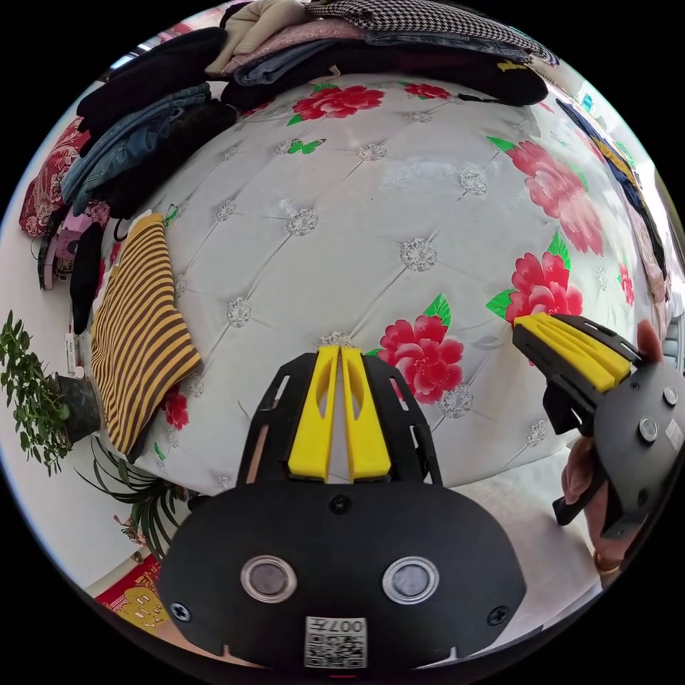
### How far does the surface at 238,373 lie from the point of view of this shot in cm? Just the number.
20.9

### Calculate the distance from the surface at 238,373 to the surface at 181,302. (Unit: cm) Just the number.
14.3

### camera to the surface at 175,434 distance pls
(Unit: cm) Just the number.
23.0

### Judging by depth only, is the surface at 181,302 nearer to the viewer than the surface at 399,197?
No.

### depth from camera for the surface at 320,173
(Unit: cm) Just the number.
18.5

